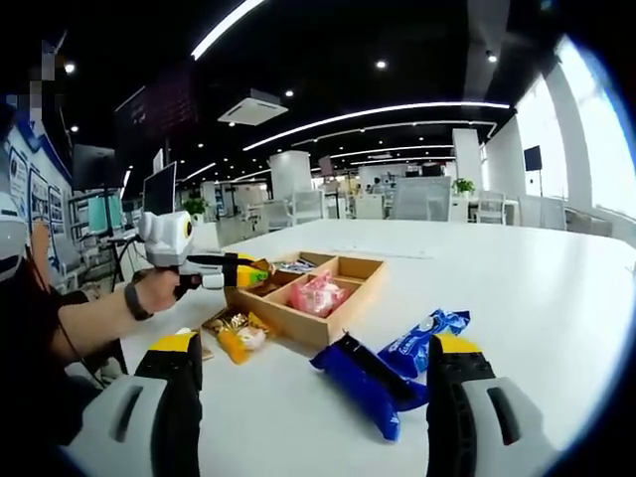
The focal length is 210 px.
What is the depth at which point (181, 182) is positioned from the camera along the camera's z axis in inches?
199.41

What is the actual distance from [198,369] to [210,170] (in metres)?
6.159

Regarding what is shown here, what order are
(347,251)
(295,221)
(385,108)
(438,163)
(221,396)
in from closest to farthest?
1. (221,396)
2. (347,251)
3. (295,221)
4. (385,108)
5. (438,163)

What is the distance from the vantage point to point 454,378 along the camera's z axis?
0.056m

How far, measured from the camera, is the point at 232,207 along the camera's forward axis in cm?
542.4

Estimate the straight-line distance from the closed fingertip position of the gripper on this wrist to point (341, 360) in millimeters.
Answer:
54

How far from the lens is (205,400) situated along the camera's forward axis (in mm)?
139

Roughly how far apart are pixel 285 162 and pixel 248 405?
5.521m

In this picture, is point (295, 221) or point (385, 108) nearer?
point (295, 221)

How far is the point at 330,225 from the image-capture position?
104.9cm

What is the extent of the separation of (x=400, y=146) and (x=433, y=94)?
8.453 feet

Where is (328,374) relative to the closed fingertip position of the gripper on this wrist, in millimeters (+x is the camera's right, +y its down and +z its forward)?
(1, 71, 44)

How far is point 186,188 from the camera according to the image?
5.170 m

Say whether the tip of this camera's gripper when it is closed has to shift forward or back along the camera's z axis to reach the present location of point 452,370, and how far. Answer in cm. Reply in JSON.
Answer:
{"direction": "back", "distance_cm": 6.6}

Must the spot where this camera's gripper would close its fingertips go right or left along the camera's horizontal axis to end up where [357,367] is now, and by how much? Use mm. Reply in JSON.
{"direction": "right", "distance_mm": 22}

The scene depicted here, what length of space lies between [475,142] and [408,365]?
5.921 metres

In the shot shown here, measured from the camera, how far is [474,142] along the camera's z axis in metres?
3.681

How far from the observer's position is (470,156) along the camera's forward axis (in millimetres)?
3864

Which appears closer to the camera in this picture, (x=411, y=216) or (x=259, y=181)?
(x=411, y=216)

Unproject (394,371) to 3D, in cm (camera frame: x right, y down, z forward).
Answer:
(5.7, 9.4, 12.4)

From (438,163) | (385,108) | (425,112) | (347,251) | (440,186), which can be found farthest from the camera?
(438,163)

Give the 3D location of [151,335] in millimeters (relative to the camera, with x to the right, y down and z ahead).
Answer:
(-261, 148, 232)

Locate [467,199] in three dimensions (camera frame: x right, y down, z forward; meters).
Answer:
(2.476, -0.703, 2.693)

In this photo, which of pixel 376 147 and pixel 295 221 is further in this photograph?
pixel 376 147

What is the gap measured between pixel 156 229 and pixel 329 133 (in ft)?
18.244

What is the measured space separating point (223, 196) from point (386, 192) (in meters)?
4.506

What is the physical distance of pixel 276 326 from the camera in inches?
9.80
